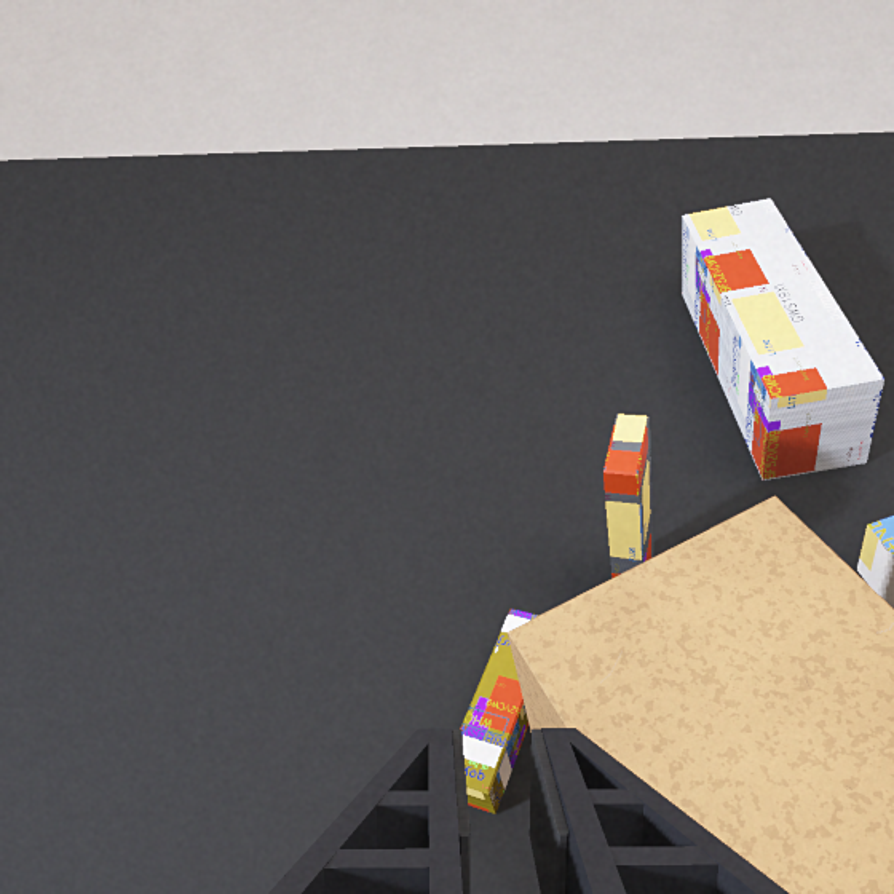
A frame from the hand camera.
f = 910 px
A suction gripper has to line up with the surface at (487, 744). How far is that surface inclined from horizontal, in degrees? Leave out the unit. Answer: 0
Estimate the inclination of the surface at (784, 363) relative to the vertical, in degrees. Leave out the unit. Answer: 90
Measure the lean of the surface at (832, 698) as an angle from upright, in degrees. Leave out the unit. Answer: 90
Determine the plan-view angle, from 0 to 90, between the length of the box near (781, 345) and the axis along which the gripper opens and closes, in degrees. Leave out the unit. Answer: 87
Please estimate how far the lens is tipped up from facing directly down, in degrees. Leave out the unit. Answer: 45
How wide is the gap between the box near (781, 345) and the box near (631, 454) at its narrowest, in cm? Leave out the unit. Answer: 6.6
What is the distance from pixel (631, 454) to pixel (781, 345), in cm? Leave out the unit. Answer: 12.0
